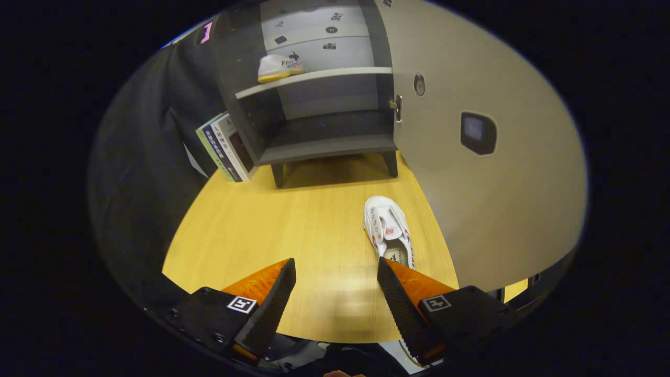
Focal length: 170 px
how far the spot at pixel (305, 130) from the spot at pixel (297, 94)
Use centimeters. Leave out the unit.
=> 19.7
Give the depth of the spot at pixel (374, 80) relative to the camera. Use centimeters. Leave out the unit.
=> 46.1
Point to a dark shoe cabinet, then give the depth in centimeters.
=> (324, 141), 41.1 cm
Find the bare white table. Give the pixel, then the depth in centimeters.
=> not in view
